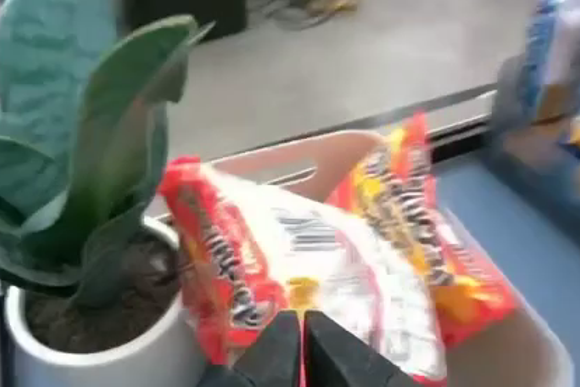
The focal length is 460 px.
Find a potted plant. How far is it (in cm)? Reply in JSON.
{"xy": [30, 174], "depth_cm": 19.3}
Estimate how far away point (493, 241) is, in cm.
33.1
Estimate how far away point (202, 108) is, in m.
2.038
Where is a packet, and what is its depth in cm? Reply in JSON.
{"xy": [385, 191], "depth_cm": 23.4}
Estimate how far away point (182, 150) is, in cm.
184.0
